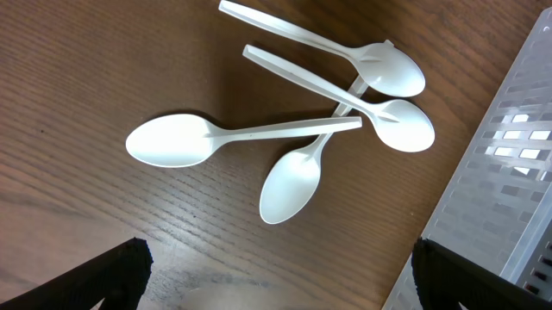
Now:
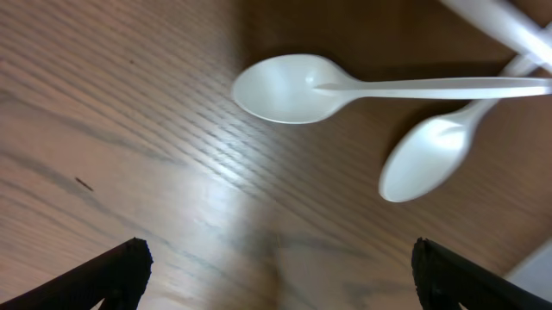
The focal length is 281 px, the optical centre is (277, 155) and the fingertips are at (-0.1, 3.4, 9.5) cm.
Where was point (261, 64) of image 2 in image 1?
[148, 123]
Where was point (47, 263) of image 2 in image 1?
out of view
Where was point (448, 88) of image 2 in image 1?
[291, 128]
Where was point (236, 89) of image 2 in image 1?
[128, 144]
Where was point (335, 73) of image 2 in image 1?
[207, 126]
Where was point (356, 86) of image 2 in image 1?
[224, 134]
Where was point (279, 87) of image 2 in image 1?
[163, 140]
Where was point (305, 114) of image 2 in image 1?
[188, 159]
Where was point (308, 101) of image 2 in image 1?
[188, 148]
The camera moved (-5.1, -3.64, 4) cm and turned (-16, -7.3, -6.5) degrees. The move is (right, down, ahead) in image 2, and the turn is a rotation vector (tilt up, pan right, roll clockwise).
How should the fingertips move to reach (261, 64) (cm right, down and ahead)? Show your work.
In image 1: (148, 123)
Lens distortion: small
Corrected for the turn = (148, 123) rotated by (16, 7.3, 6.5) degrees = (190, 29)
Parallax in x = 190 - 261 = -71 px
Pixels from centre = 190 - 277 = -87 px
Depth = (focal length * move right - pixels from centre * move ahead) / parallax = (281 * (-5.1) - (-87) * 4) / (-71) = (-1433.1 - (-348)) / (-71) = -1085.1 / (-71) = 15.3 cm
Right of the camera = (x - centre x) * depth / focal length = (261 - 277) * 15.3 / 281 = -0.9 cm
Down from the camera = (y - centre y) * depth / focal length = (64 - 155) * 15.3 / 281 = -5.0 cm
Offset = (right, down, depth) - fingertips = (-0.9, -5.0, 15.3) - (-0.1, 3.4, 9.5) = (-0.8, -8.4, 5.8) cm
Would closing now pinch that exact spot? no
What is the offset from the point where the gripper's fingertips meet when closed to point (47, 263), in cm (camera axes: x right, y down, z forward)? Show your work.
In image 1: out of view, so can't triangulate
Estimated depth ≈ 22.2 cm
Right of the camera ≈ -18.4 cm
Down from the camera ≈ 8.7 cm
Offset = (right, down, depth) - fingertips = (-18.4, 8.7, 22.2) - (-0.1, 3.4, 9.5) = (-18.3, 5.3, 12.7) cm
Would closing now pinch that exact spot? no
